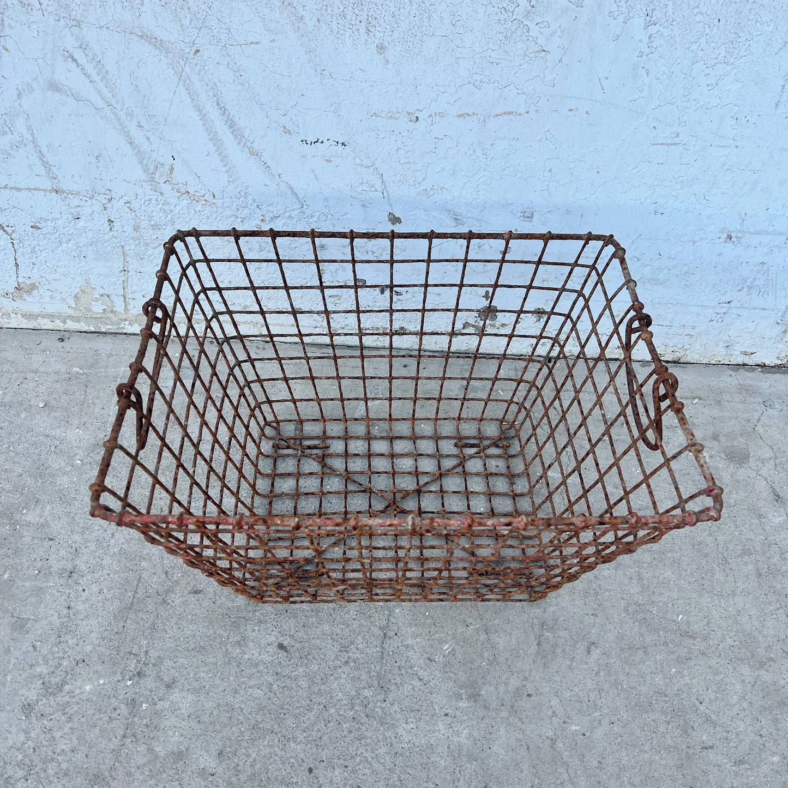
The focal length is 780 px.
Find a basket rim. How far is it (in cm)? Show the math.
Pixel: (402, 520)
Edge pixels: (118, 411), (699, 444)
Size in the image = sqrt((699 - 118)**2 + (444 - 411)**2) = 582 px
Actual size ~ 42.9 cm
Distance = focal length * actual size / size in the image = 780 * 42.9 / 582 = 57.5 cm
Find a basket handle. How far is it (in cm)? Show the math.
Pixel: (657, 388)
Edge pixels: (637, 313), (657, 449)
Size in the image = sqrt((657 - 637)**2 + (449 - 313)**2) = 137 px
Actual size ~ 11.9 cm
Distance = focal length * actual size / size in the image = 780 * 11.9 / 137 = 67.8 cm
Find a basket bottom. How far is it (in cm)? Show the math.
Pixel: (392, 469)
Edge pixels: (258, 469), (527, 469)
Size in the image = 527 - 258 = 269 px
Actual size ~ 30.1 cm
Distance = focal length * actual size / size in the image = 780 * 30.1 / 269 = 87.3 cm
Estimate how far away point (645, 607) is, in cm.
79.7
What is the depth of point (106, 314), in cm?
98.2
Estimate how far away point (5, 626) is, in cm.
77.0
